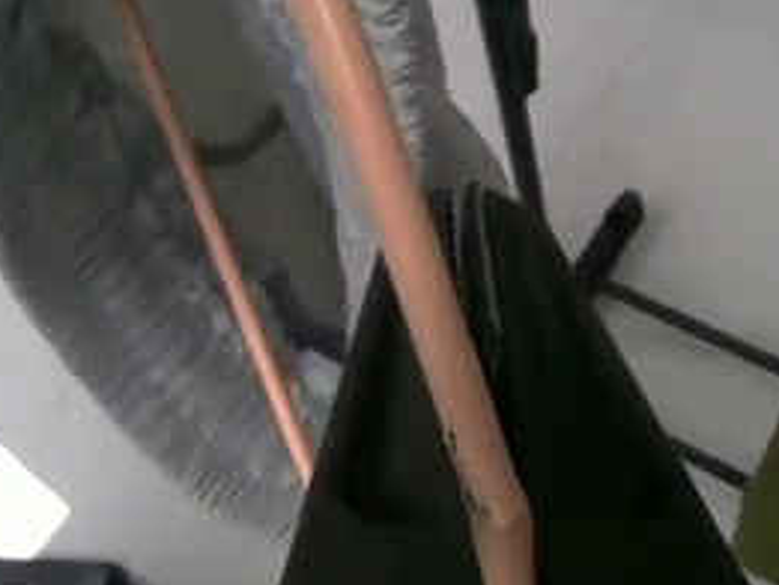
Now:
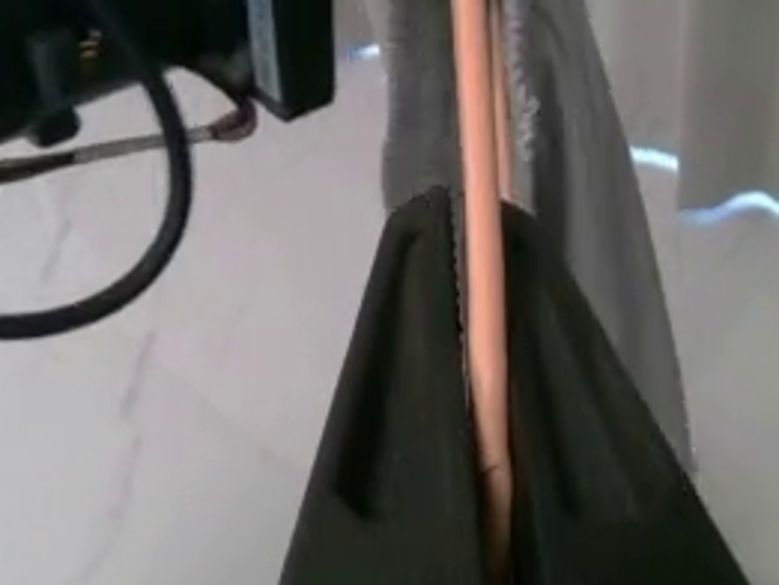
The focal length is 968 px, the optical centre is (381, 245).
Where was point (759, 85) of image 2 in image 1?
out of view
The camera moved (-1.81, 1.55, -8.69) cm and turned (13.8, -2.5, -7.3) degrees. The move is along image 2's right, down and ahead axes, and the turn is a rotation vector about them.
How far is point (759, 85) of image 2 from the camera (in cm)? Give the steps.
In image 1: out of view, so can't triangulate
Estimated depth: about 143.8 cm
